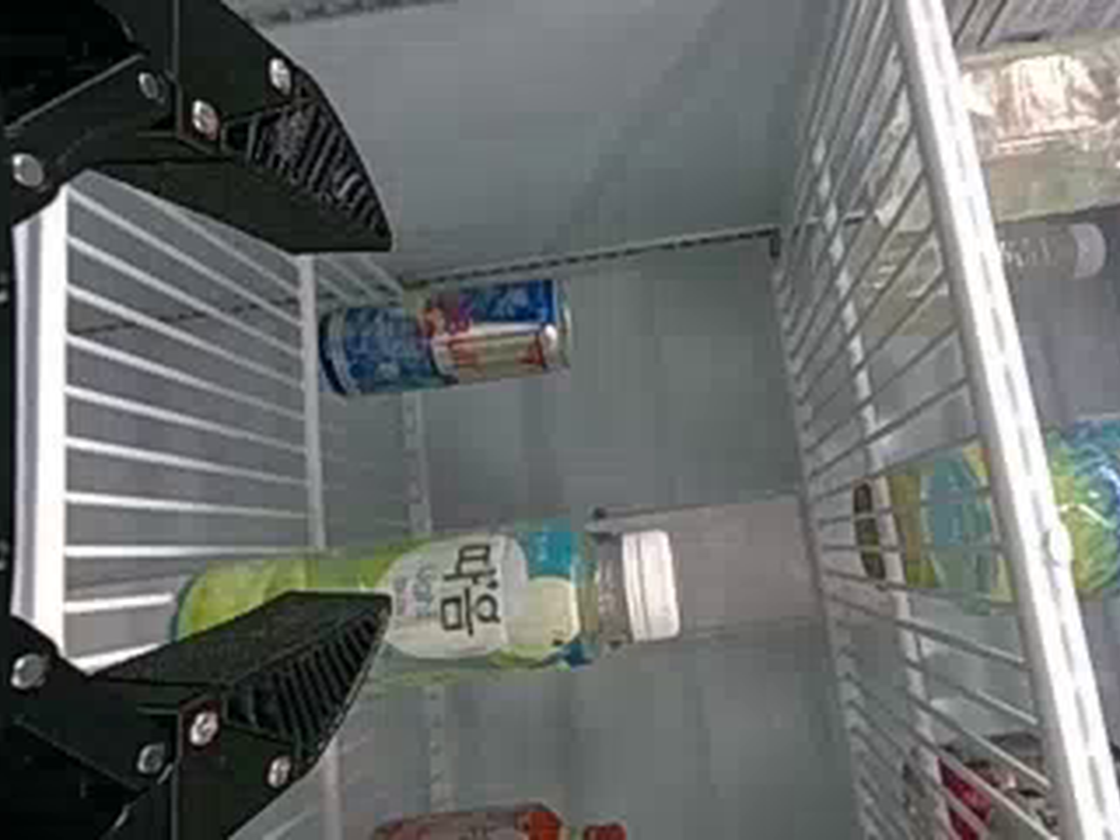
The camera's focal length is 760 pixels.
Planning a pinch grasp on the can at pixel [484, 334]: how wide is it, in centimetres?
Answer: 4.7
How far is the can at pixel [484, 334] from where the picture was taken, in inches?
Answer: 16.0
